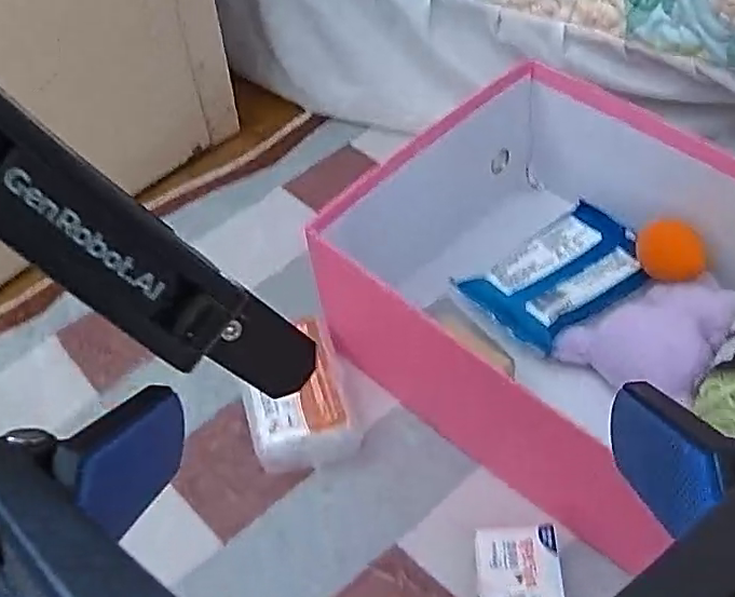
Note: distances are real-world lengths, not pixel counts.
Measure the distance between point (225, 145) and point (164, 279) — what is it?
523 millimetres

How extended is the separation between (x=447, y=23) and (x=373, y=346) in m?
0.26

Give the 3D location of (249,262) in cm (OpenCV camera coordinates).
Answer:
(-8.3, -2.5, 56.4)

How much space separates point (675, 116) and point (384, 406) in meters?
0.30

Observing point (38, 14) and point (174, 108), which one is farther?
point (174, 108)

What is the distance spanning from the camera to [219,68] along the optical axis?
60.8 cm

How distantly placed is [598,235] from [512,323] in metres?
0.10

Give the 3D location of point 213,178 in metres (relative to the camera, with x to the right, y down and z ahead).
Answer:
(-0.123, -0.093, 0.623)

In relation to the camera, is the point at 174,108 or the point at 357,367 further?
the point at 174,108

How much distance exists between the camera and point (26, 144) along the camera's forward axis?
0.402ft

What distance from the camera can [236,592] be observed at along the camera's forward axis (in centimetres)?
41.3

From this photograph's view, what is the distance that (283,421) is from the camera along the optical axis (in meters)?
0.44

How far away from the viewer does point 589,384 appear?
46.9 cm

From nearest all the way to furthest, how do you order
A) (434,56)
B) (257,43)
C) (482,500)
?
1. (482,500)
2. (434,56)
3. (257,43)

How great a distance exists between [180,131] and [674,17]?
14.95 inches

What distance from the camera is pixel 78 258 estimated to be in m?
0.14

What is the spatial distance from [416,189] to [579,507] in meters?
0.21

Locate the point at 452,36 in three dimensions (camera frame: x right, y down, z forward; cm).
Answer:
(6.3, -19.4, 57.0)

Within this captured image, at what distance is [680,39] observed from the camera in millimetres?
478

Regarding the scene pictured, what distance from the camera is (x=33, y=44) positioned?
1.571ft

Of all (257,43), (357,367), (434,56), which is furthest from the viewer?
(257,43)

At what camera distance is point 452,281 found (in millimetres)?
513
